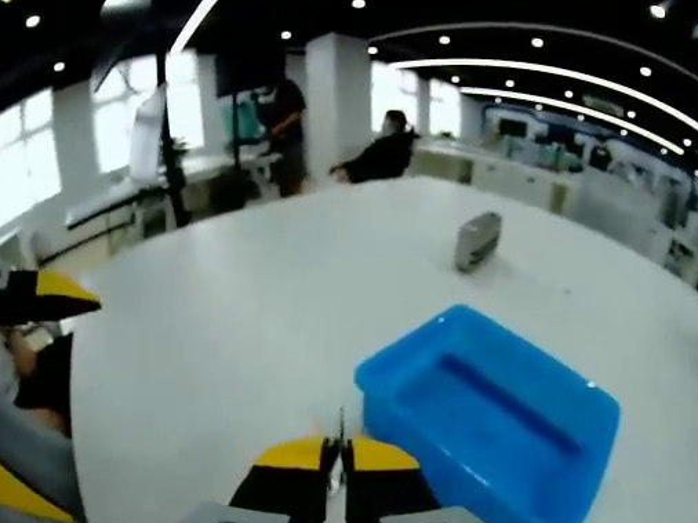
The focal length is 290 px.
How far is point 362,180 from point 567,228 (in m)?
1.502

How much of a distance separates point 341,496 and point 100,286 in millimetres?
500

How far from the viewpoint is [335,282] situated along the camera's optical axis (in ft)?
1.233

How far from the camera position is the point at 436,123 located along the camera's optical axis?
506.7cm

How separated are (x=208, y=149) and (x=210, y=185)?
1.511 metres

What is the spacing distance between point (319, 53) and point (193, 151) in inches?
83.29

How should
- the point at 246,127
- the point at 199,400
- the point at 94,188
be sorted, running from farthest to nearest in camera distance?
the point at 94,188 > the point at 246,127 > the point at 199,400

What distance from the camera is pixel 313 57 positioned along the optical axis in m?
3.122

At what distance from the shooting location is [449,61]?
11.771ft

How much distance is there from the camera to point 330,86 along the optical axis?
314.9 centimetres

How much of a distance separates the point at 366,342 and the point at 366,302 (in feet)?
0.220

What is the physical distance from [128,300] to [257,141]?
4.836 feet

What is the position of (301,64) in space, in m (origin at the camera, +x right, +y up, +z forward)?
(-0.658, 2.974, 3.621)

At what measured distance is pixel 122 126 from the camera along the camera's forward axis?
2.600 m

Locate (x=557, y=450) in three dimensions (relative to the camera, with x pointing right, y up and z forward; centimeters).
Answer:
(16.5, -13.8, 14.6)

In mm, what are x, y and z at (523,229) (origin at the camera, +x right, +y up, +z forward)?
(403, 82, 592)

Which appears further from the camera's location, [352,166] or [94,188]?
[94,188]

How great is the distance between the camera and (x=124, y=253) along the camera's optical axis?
497 millimetres

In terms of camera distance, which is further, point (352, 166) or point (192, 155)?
point (192, 155)

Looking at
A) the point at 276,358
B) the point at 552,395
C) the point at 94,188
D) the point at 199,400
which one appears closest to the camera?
the point at 552,395

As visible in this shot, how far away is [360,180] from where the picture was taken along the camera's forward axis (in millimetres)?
1981

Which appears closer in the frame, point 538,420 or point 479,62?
point 538,420

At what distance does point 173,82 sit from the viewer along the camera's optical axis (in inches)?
112.29
